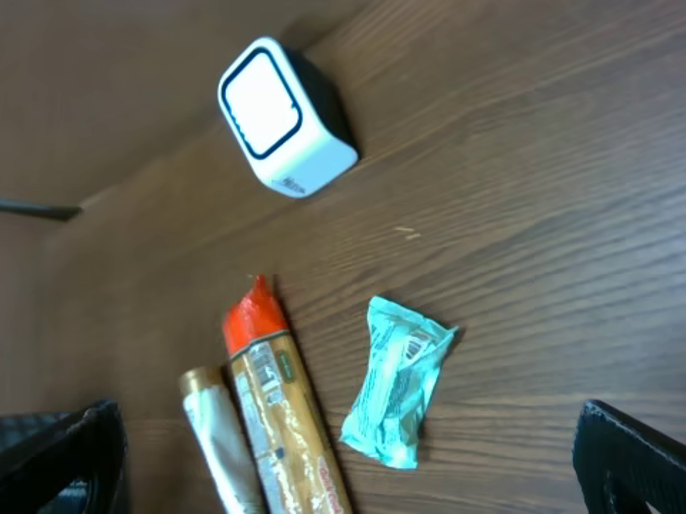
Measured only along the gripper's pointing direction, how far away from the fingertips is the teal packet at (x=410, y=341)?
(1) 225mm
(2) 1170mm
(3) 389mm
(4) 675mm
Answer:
1
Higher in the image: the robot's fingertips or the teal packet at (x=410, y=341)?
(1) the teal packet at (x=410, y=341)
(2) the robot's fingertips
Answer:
1
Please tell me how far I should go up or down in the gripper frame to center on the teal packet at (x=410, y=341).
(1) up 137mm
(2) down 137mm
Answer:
2
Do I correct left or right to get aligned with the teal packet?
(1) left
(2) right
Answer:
2
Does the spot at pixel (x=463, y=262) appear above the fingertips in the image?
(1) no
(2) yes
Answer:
2
